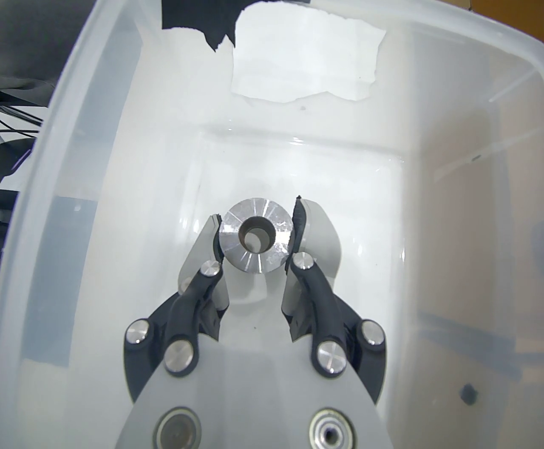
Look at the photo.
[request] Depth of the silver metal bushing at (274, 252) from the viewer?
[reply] 10.2 centimeters
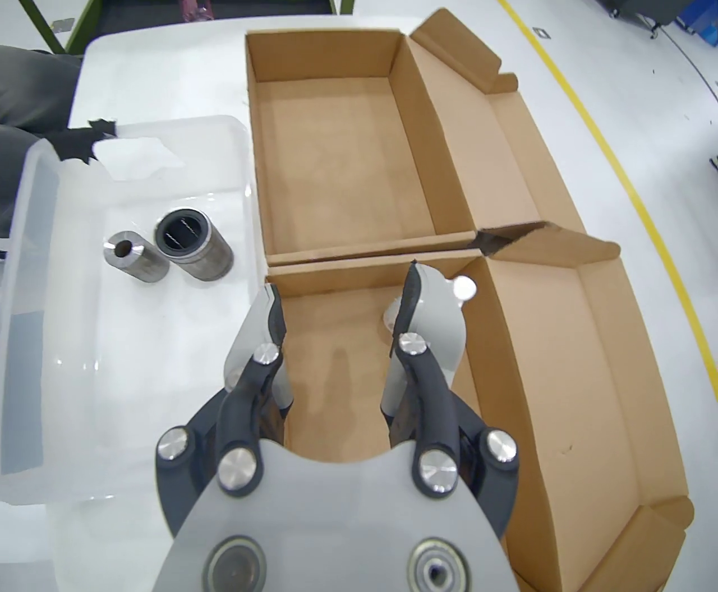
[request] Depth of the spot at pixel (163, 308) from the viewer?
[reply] 28.7 centimeters
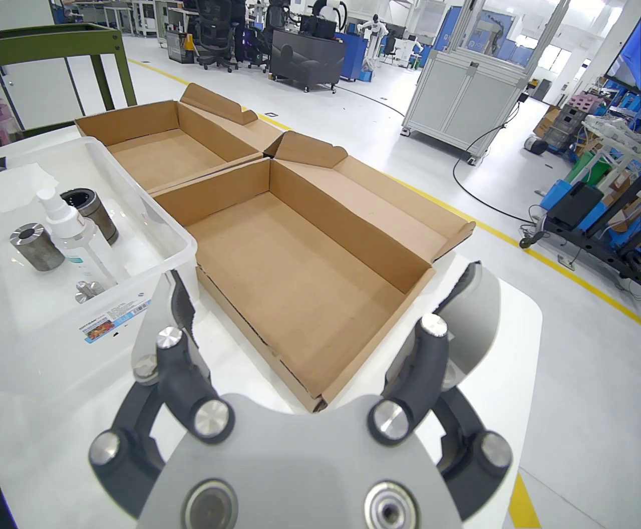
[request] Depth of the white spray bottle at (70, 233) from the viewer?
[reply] 21.2 centimeters
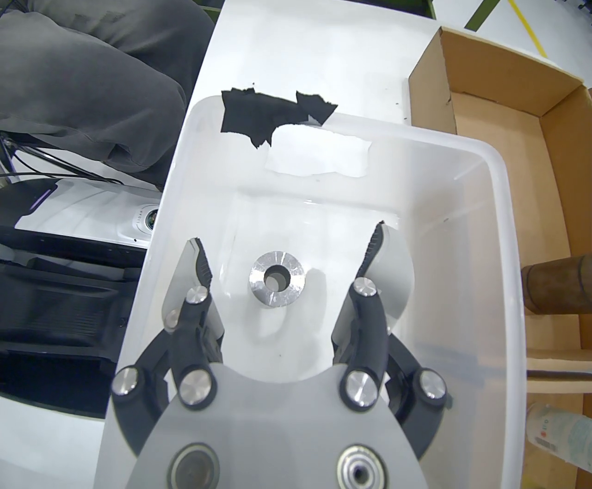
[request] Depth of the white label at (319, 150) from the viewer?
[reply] 15.8 centimeters
